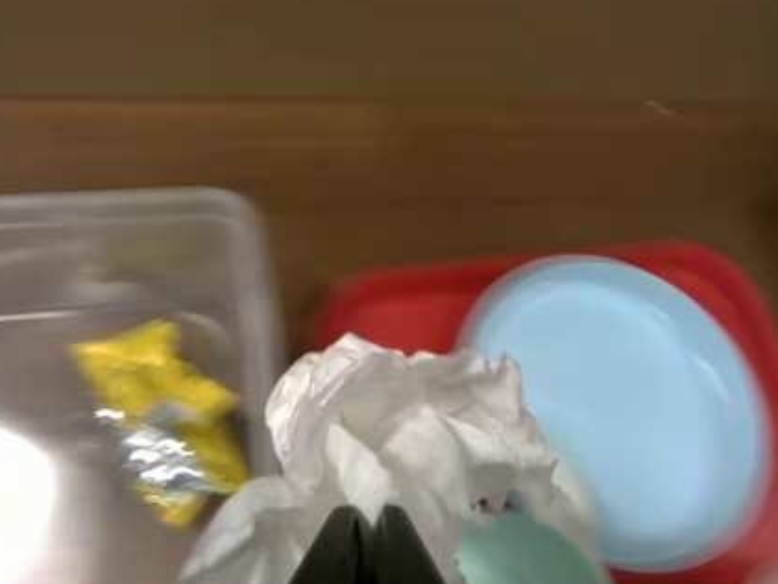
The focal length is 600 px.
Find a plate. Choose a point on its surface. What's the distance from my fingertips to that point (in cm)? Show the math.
Where the fingertips would meet: pixel (368, 535), depth ~ 9.5 cm
Plate: pixel (642, 392), depth ~ 37.4 cm
Forward = object depth - fingertip depth = 37.4 - 9.5 = 27.9 cm
Right of the fingertips ~ 16.8 cm
Down from the fingertips ~ 1.0 cm
Total distance = sqrt(forward**2 + right**2 + down**2) = sqrt(27.9**2 + 16.8**2 + 1.0**2) = 32.6 cm
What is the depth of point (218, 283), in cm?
35.7
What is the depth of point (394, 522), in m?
0.084
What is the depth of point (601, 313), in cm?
39.2
